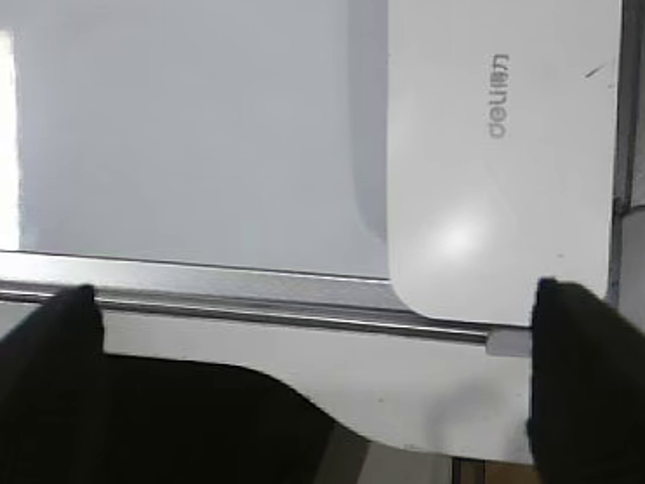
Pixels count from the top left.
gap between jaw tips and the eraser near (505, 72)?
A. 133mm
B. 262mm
A. 133mm
